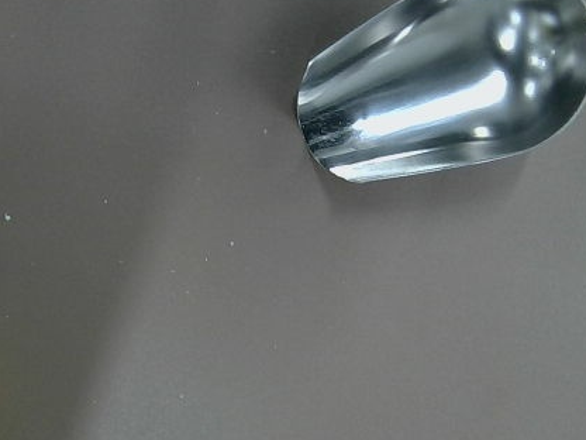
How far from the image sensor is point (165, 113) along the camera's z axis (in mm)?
342

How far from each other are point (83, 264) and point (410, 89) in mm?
192

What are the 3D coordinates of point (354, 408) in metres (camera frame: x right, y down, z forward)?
(0.033, 0.103, 0.354)

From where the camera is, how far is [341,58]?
1.110ft

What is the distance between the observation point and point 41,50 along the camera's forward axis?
1.098 feet

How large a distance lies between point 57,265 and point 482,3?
255 millimetres

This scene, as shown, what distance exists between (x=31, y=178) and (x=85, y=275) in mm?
57

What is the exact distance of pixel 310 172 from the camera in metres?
0.351

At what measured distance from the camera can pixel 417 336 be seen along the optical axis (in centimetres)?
35.8

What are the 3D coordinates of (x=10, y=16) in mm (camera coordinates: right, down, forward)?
(-145, -105, 333)

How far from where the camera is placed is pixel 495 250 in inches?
14.27

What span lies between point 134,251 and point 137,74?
9.3 cm

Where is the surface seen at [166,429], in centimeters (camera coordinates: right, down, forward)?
(-6.7, 11.2, 34.3)

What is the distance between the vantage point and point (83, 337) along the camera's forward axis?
33.8 cm

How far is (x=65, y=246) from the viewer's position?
337 mm

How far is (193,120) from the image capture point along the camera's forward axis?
0.344 m

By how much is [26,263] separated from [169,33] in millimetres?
142
